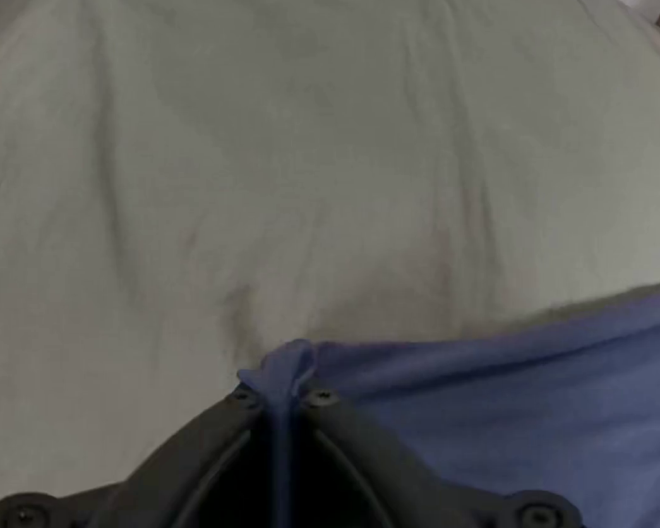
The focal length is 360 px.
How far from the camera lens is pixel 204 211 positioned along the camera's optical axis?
152 mm

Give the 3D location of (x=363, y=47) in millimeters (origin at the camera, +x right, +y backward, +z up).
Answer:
(27, -216, 147)

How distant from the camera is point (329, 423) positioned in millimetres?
84

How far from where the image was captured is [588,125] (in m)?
0.229

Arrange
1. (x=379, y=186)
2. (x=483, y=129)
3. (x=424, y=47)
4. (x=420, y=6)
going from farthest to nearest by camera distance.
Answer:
(x=420, y=6) → (x=424, y=47) → (x=483, y=129) → (x=379, y=186)

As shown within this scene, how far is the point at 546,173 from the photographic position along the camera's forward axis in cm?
19.6

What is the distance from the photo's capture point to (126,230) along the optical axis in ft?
0.468

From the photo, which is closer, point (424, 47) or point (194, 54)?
point (194, 54)

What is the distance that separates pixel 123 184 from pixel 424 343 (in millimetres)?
156

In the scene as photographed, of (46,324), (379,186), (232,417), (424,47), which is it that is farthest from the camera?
(424,47)

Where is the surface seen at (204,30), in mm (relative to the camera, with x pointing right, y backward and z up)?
(-84, -205, 164)

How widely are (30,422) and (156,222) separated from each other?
0.107 metres

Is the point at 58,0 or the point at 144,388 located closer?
the point at 144,388

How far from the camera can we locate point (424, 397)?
0.150 m

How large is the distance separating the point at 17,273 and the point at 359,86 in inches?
8.40

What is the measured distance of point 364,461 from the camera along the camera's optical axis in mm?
71

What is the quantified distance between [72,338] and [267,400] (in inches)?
3.57

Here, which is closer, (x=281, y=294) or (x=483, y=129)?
(x=281, y=294)

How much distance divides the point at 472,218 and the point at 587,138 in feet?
0.506

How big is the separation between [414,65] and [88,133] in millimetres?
212

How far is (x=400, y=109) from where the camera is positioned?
195 mm

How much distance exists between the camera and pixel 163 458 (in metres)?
0.066

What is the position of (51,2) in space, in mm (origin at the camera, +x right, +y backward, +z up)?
(-272, -216, 260)
